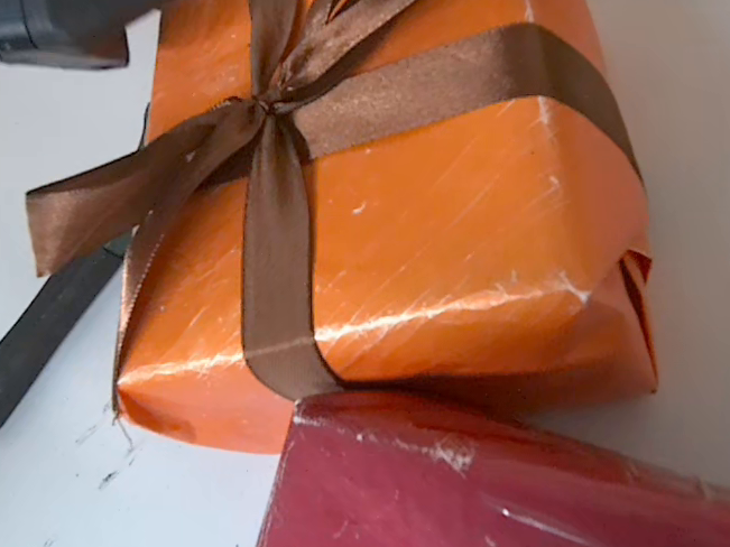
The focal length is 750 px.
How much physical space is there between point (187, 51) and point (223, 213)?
0.071 m

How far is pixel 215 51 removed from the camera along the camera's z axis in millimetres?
244

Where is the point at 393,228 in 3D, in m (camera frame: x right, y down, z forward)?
(0.007, -0.011, 0.182)

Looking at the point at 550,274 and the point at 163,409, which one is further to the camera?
the point at 163,409

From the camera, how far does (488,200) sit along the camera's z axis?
17.3 cm

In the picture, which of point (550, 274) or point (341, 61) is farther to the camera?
point (341, 61)

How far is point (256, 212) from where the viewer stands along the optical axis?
0.203 metres

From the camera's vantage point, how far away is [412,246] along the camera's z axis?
0.178m

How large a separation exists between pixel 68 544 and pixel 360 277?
0.199 metres

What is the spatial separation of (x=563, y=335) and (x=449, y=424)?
3.1 cm

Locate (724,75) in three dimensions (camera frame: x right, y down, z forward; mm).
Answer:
(113, -59, 239)

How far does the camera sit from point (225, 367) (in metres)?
0.193

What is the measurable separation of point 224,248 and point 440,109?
68 mm

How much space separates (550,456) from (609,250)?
44mm

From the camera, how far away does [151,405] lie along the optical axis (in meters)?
0.215

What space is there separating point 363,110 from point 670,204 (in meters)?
0.102

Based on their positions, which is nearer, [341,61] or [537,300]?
[537,300]

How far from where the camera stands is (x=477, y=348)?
171 millimetres

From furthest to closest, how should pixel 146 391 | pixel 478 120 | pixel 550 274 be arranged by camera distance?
pixel 146 391, pixel 478 120, pixel 550 274

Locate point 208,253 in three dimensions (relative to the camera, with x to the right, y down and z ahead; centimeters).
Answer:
(-4.4, -0.6, 20.7)

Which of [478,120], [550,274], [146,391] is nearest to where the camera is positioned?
[550,274]

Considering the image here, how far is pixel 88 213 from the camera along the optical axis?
20.8 cm

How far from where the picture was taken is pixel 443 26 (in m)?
0.198
